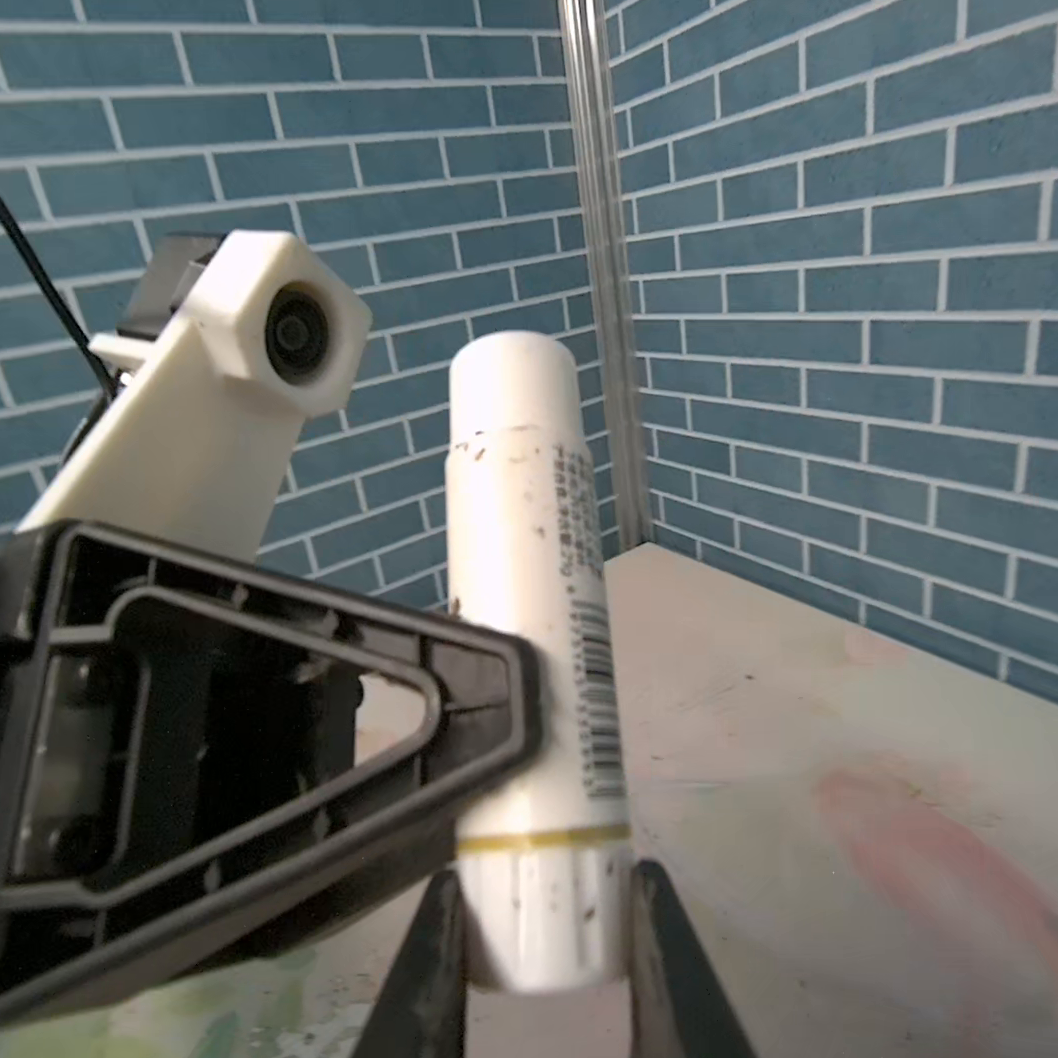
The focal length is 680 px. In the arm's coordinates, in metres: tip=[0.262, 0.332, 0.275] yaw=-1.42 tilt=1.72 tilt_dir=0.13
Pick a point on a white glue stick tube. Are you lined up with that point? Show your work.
White glue stick tube: at (546, 837)
Spot straight below the gripper: (532, 901)
Gap right in the image ≈ 0.004 m
Gap up in the image ≈ -0.004 m
Image right, in the arm's axes = (cos(yaw), sin(yaw)) = (cos(-1.42), sin(-1.42)) = (0.150, -0.989)
Image up, in the arm's axes = (-sin(yaw), cos(yaw)) = (0.989, 0.150)
Move = gap right * image right + gap up * image up = 0.004 * (0.150, -0.989) + (-0.004) * (0.989, 0.150) = (-0.003, -0.005) m
New position = tip + move = (0.262, 0.332) + (-0.003, -0.005) = (0.259, 0.327) m
Length of the move = sqrt((-0.003)^2 + (-0.005)^2) = 0.006 m
Lined up (within 0.02 m)? 0.006 < 0.02, so yes
